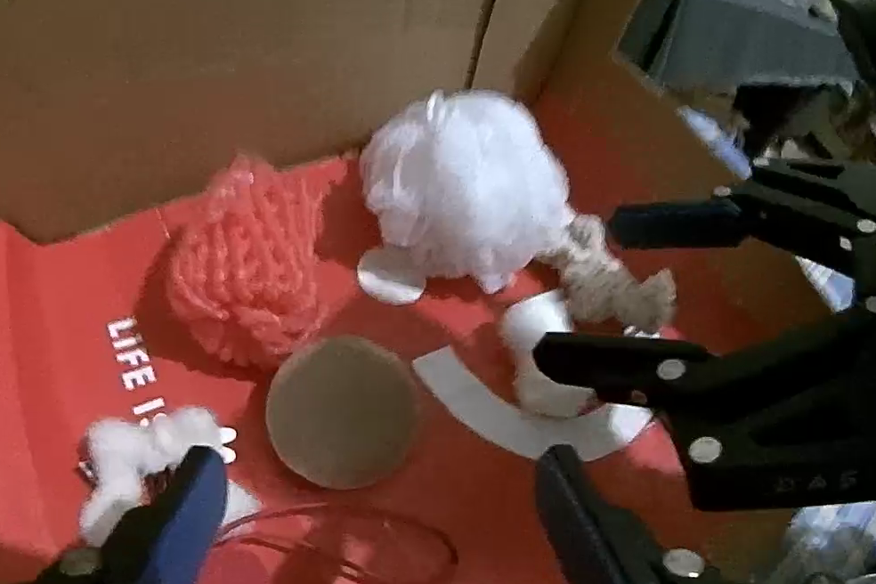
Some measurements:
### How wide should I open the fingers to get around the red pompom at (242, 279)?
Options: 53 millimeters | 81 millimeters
53 millimeters

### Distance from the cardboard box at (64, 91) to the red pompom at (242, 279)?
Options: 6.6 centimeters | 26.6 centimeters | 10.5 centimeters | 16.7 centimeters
10.5 centimeters

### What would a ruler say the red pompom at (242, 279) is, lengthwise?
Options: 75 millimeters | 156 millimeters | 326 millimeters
75 millimeters

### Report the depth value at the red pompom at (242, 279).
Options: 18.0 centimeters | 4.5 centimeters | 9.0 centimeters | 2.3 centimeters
18.0 centimeters

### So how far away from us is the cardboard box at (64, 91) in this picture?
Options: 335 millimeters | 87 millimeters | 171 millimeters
171 millimeters

